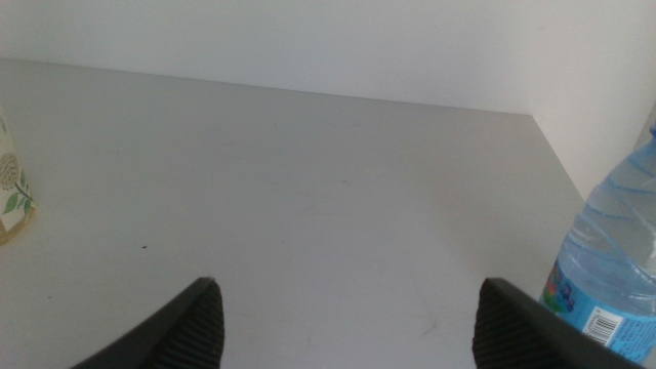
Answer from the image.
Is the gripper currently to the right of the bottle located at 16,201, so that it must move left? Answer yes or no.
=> Yes.
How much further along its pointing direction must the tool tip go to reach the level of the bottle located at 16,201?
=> 22.2 centimetres.
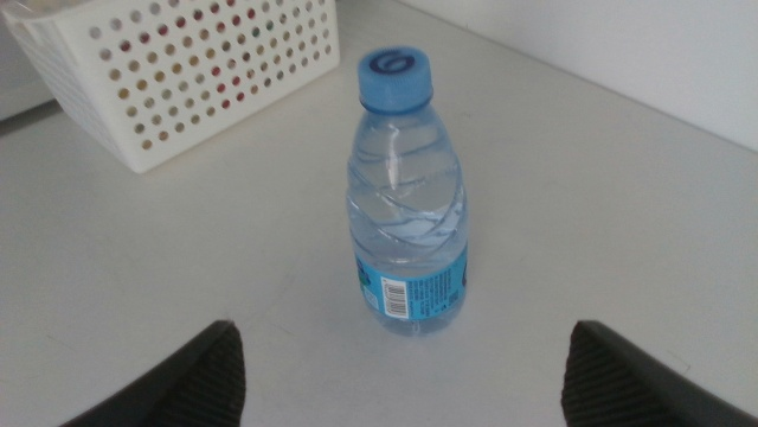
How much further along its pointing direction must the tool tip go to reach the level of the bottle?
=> 13.5 centimetres.
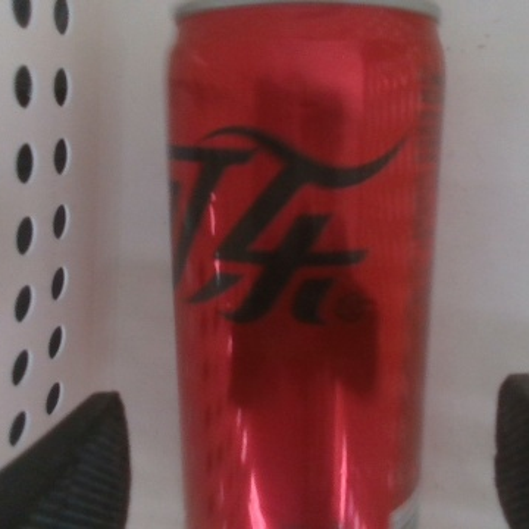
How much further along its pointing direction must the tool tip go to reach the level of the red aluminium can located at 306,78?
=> 5.4 centimetres.
